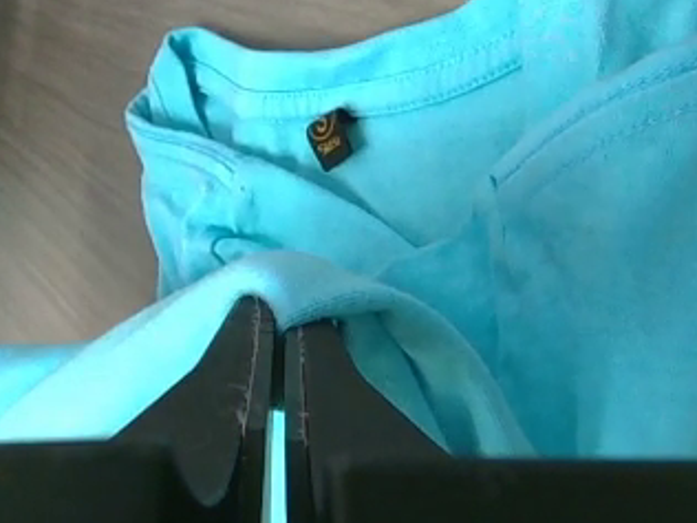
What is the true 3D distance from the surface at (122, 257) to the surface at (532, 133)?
22.6 centimeters

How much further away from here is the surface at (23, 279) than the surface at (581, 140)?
27.7 centimeters

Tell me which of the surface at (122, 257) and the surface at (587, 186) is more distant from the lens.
the surface at (122, 257)

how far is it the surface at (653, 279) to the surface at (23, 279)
36.8 centimeters

